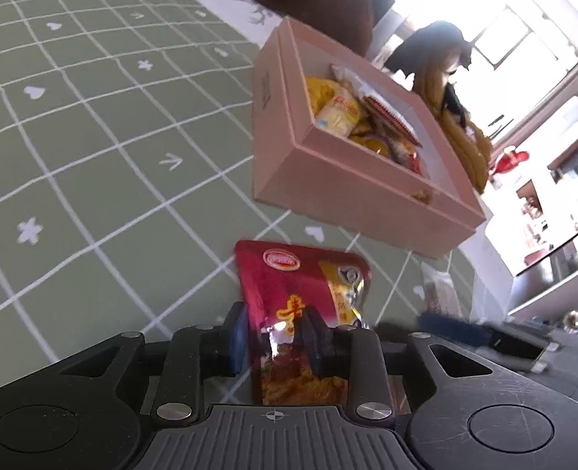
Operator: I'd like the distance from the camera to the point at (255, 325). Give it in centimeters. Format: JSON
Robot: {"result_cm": 14.6}
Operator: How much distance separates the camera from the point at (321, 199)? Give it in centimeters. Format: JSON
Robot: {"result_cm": 22.6}
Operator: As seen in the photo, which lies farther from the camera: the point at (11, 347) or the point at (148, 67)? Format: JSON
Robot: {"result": "point at (148, 67)"}
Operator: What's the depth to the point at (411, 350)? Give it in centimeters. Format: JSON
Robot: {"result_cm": 8.8}
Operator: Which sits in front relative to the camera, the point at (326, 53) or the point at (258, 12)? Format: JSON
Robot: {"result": "point at (326, 53)"}
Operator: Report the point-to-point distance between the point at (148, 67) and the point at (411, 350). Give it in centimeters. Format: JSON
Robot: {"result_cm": 27.3}
